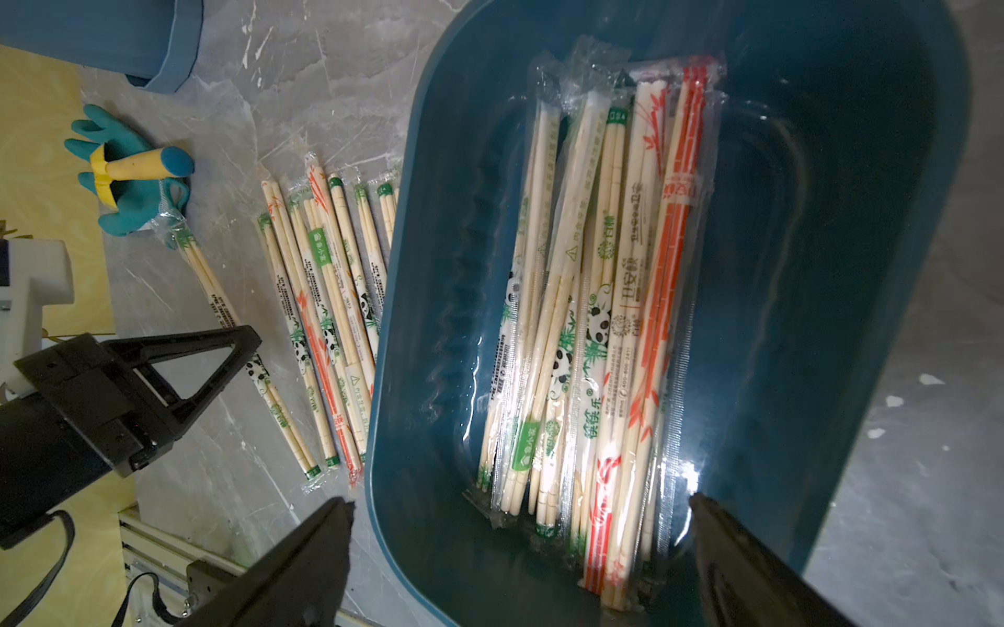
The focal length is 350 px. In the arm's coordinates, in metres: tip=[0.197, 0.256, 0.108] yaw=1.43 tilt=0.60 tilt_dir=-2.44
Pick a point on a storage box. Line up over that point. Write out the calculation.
Storage box: pixel (434, 217)
Going straight down, the gripper lands at: (587, 415)
Gap right in the picture ≈ -0.063 m
Gap up in the picture ≈ 0.087 m
Picture right, in the arm's axes = (cos(yaw), sin(yaw)) = (cos(1.43), sin(1.43)) = (0.140, 0.990)
Picture up, in the arm's axes = (-sin(yaw), cos(yaw)) = (-0.990, 0.140)
Move = gap right × picture right + gap up × picture up = -0.063 × (0.140, 0.990) + 0.087 × (-0.990, 0.140) = (-0.095, -0.050) m
Goal = tip + move = (0.197, 0.256) + (-0.095, -0.050) = (0.102, 0.206) m
Distance to move = √((-0.095)² + (-0.050)²) = 0.107 m
Lined up already (within 0.02 m)? 0.107 ≥ 0.02, so no
